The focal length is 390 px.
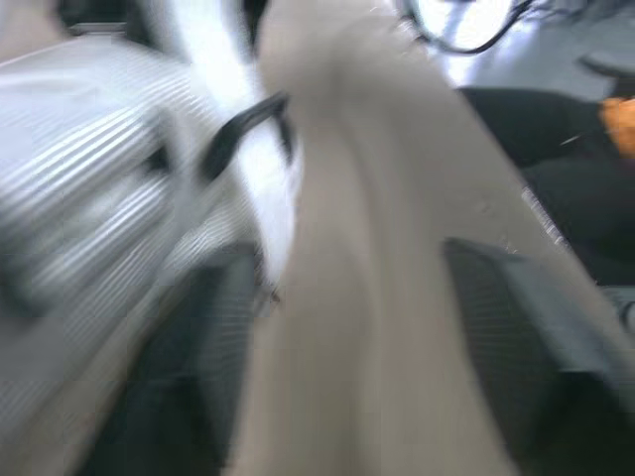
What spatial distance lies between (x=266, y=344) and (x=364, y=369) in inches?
1.18

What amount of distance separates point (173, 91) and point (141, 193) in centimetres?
2.5

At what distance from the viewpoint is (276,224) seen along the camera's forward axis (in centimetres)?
11.5

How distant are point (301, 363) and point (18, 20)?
266mm

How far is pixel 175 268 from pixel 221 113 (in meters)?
0.039

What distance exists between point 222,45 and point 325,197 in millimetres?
79

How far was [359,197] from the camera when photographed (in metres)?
0.173

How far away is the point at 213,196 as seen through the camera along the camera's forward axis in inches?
3.66

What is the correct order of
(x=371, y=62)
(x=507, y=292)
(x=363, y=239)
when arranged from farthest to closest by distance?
(x=371, y=62), (x=363, y=239), (x=507, y=292)

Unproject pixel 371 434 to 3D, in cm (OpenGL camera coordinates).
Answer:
(1.3, -5.2, -10.3)

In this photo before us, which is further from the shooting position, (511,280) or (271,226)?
(271,226)

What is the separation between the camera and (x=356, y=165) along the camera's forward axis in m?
0.190

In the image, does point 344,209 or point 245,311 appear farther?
point 344,209

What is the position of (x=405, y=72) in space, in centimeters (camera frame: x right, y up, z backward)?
(6.1, 12.0, -28.6)

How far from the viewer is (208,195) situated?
0.300ft

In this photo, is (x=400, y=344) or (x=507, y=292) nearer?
(x=507, y=292)

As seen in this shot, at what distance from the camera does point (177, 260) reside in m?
0.083

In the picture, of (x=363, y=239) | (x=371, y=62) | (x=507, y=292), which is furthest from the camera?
(x=371, y=62)

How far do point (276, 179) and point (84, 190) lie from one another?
5.6 centimetres

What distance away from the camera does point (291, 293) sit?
0.130 metres

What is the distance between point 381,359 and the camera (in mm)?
119

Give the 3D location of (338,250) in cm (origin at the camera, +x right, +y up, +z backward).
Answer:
(0.6, -0.5, -14.9)

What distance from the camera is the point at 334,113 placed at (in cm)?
22.1
